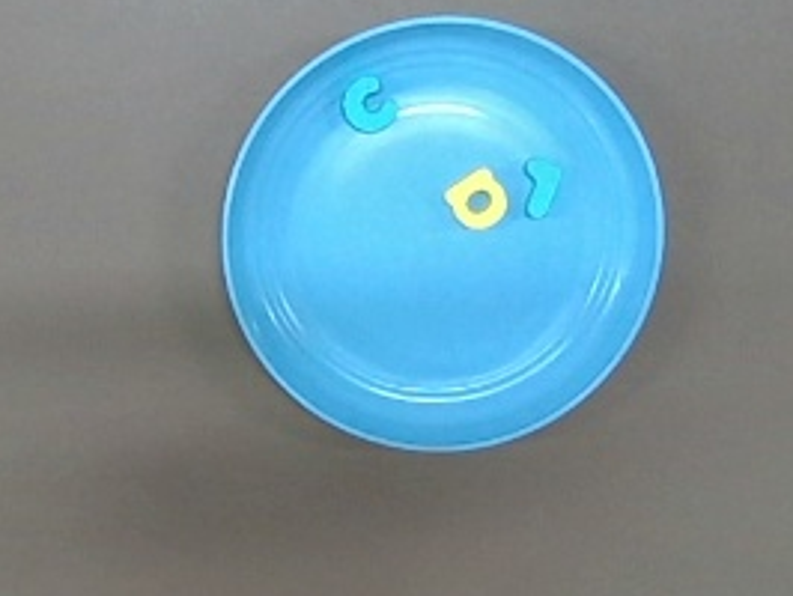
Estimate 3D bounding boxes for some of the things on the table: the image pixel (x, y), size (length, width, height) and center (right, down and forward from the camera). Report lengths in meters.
- blue plate: [439, 233]; [0.192, 0.191, 0.020]; [0.020, -0.028, 0.533] m

